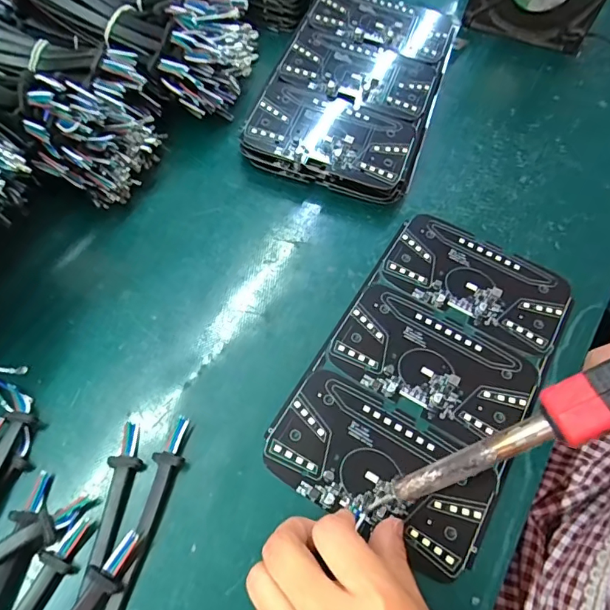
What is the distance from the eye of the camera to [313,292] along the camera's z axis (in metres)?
0.349

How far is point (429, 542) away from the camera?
27.0 cm

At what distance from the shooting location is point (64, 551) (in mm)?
254

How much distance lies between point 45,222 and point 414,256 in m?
0.285

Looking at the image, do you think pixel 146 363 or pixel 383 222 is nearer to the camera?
pixel 146 363

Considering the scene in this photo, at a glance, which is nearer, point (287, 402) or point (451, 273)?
point (287, 402)

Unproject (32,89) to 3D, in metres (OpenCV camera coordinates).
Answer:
(-0.177, -0.140, 0.305)

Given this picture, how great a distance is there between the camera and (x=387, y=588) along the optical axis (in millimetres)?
202

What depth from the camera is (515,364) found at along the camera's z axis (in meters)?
0.328

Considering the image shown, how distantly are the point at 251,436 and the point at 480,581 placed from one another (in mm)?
151

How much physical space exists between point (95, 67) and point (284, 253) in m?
0.194

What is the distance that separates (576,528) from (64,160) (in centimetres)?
48.5

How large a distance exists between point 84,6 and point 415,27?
29.1cm

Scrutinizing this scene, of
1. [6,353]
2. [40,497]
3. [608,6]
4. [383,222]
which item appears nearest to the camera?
[40,497]

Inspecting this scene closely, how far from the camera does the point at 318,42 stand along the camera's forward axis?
17.28 inches

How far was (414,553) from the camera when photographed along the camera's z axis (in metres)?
0.268

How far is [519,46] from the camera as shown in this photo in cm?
50.2

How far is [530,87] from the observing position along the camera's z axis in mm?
472

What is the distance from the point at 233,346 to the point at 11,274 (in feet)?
0.568

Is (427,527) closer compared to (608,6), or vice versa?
(427,527)

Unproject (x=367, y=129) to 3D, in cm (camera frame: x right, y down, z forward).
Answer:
(5.1, -14.4, 39.3)

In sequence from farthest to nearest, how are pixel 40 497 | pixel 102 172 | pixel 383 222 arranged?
pixel 383 222 > pixel 102 172 > pixel 40 497

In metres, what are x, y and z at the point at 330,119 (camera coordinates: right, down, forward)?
(0.021, -0.154, 0.396)
